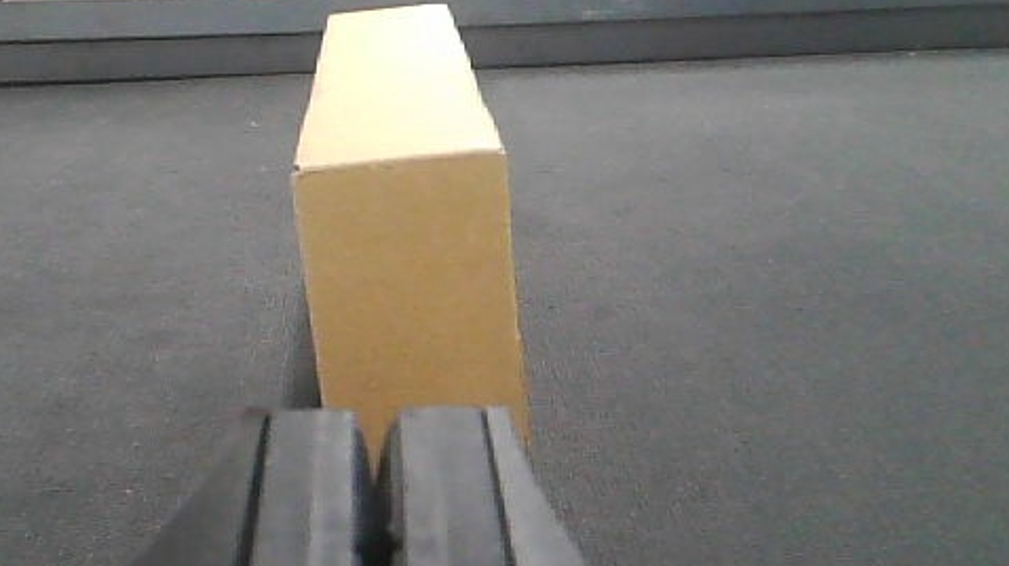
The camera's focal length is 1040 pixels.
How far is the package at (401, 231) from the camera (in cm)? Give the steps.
True size ≈ 5.3 cm
Opposite edges: (301, 242), (511, 221)
Size in the image = sqrt((511 - 301)^2 + (242 - 221)^2) = 211 px
Distance from the camera = focal length * true size / size in the image = 1040 * 5.3 / 211 = 26.1 cm
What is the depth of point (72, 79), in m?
1.009
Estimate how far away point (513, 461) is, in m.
0.104
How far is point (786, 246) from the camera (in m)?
0.566
